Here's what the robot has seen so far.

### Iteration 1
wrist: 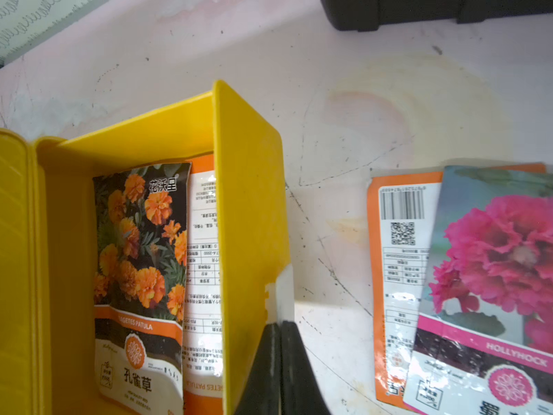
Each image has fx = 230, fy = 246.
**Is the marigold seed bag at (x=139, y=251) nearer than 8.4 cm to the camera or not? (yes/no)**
no

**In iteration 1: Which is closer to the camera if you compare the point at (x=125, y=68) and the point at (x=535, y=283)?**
the point at (x=535, y=283)


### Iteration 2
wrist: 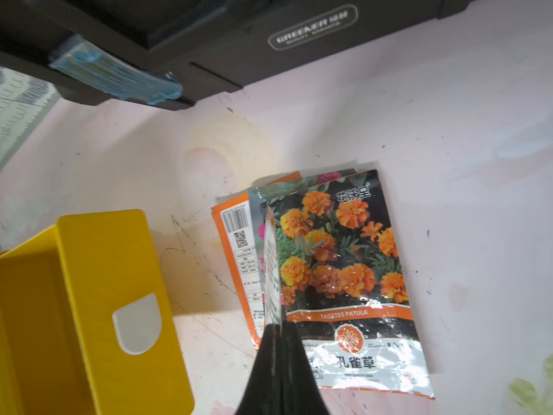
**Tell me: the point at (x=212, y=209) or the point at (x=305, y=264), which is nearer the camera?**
the point at (x=305, y=264)

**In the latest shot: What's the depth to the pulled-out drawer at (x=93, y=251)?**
roughly 18.2 cm

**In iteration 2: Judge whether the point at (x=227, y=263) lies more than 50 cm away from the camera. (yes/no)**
no

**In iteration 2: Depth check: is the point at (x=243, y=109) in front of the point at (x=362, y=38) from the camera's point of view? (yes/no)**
no

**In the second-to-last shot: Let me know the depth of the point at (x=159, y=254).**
roughly 16.8 cm

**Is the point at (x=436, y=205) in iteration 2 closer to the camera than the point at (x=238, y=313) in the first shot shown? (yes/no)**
no

